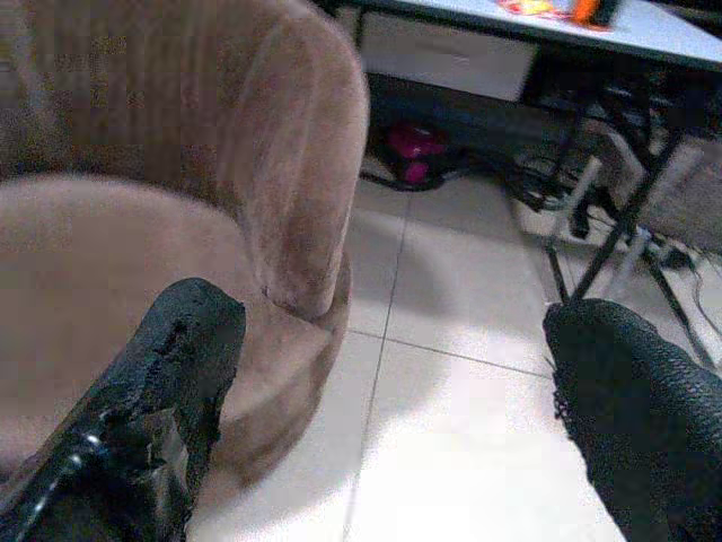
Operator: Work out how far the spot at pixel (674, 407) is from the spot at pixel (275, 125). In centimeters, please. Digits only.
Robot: 66.2
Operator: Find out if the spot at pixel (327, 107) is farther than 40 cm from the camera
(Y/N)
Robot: Y.
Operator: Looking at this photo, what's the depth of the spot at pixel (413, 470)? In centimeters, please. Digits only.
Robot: 92.3
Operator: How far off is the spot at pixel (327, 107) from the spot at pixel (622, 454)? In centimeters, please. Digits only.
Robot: 59.8
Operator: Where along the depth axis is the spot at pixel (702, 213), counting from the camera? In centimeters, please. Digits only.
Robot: 97.6
